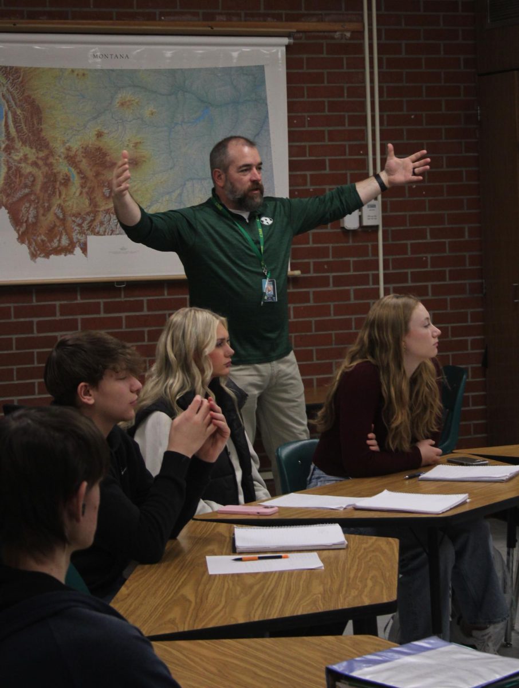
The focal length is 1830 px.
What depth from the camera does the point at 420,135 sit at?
1046 cm

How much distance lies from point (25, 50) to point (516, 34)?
2.68 meters

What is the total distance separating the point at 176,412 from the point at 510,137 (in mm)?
4979

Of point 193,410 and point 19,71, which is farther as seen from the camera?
point 19,71

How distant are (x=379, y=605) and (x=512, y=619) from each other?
3.30 metres

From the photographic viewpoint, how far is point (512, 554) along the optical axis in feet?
23.2

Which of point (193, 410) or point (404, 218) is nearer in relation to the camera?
point (193, 410)

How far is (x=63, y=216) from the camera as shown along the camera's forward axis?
9401 millimetres

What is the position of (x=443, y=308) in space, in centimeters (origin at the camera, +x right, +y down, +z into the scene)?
(107, -21, 1064)

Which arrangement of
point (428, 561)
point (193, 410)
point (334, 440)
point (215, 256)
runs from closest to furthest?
point (193, 410)
point (428, 561)
point (334, 440)
point (215, 256)

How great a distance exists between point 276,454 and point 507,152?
3.99m

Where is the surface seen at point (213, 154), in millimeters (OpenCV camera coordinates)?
(-211, -878, 8506)

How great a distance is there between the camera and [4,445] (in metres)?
2.35

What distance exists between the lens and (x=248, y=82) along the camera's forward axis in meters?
9.85

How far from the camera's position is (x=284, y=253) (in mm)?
8522

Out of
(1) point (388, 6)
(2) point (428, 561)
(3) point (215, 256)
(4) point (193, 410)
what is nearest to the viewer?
(4) point (193, 410)

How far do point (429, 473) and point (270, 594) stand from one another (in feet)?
7.79

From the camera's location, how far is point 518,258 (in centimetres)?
1011

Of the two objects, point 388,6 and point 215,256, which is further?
point 388,6

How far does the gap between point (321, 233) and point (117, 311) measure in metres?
1.31

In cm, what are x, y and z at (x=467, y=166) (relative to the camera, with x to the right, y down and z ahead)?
(120, -103, 1063)

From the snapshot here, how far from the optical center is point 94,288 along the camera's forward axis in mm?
9524

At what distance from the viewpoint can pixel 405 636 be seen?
226 inches
